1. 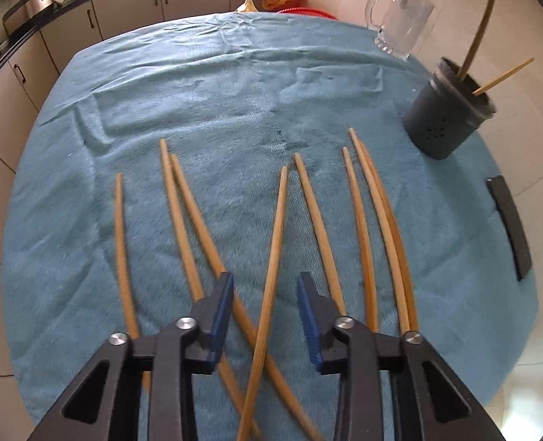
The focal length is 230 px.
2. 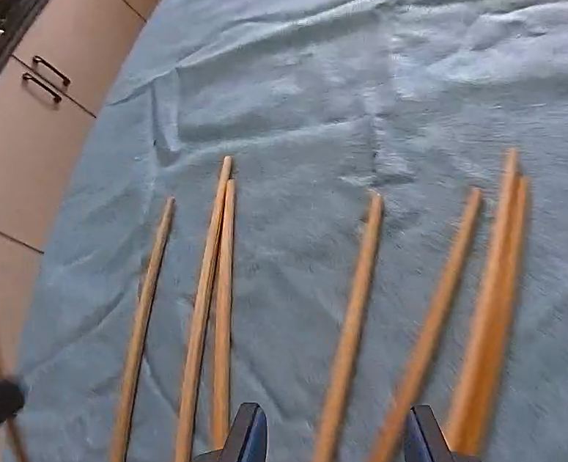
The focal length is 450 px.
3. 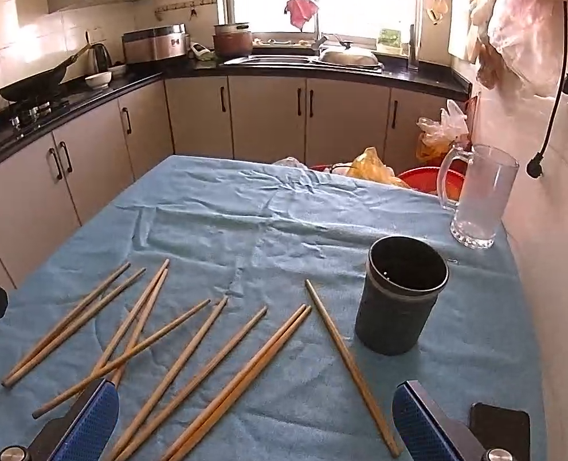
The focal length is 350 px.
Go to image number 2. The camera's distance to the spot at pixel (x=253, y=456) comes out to 9.5 centimeters.
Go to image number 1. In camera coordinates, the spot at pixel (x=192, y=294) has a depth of 13.2 centimeters.
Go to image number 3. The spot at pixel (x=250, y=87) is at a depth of 154.6 centimeters.
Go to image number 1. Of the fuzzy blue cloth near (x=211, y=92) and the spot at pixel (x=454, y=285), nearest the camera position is the spot at pixel (x=454, y=285).
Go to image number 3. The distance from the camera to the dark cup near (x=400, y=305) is 30.3 centimeters.
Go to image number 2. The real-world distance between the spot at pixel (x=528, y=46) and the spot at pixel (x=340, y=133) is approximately 12.3 centimeters.
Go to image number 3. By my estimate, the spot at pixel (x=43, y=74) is 105.5 centimeters from the camera.
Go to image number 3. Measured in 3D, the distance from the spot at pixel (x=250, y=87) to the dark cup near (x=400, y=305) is 146.8 centimeters.
